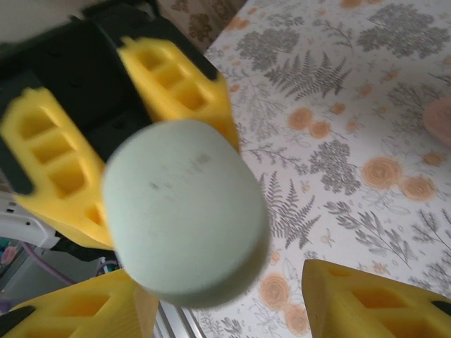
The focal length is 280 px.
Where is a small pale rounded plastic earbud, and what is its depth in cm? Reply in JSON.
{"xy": [185, 207], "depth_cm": 6.5}
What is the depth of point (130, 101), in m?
0.143
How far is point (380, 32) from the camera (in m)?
0.410
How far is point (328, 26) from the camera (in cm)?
47.6
